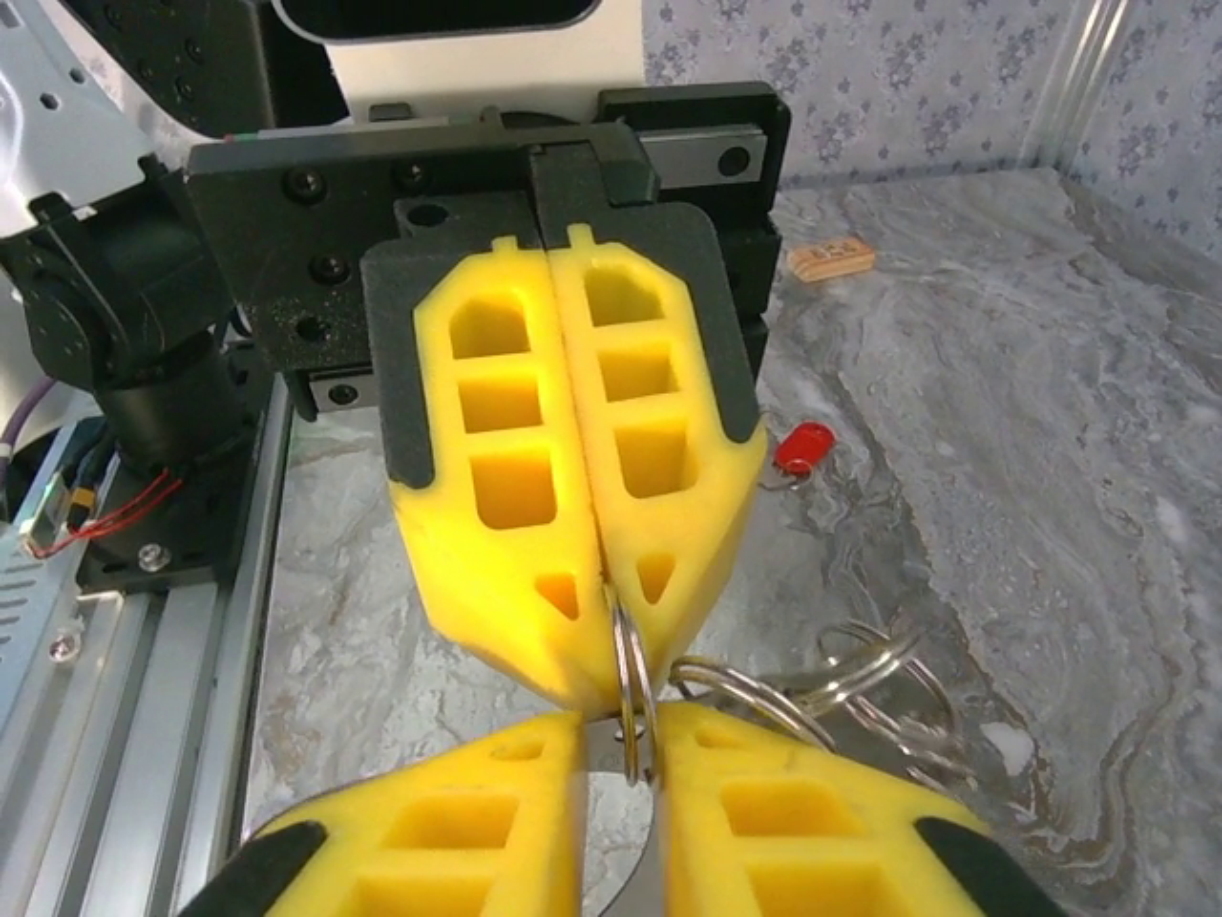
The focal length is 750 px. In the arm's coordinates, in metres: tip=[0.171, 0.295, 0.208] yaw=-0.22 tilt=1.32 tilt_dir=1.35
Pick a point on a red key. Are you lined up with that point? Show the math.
Red key: pixel (812, 440)
Where the gripper would land if lowered vertically: (622, 741)
Offset right in the picture: about 0.116 m
Offset up in the picture: about 0.280 m
Picture right, in the arm's axes = (cos(yaw), sin(yaw)) = (cos(-0.22), sin(-0.22)) = (0.976, -0.218)
Picture up, in the arm's axes = (-sin(yaw), cos(yaw)) = (0.218, 0.976)
Move = offset right * picture right + offset up * picture up = 0.116 * (0.976, -0.218) + 0.280 * (0.218, 0.976) = (0.174, 0.248) m
New position = tip + move = (0.171, 0.295) + (0.174, 0.248) = (0.345, 0.543) m
Length of the move = sqrt(0.174^2 + 0.248^2) = 0.303 m
Lined up (within 0.02 m)? 0.303 >= 0.02, so no
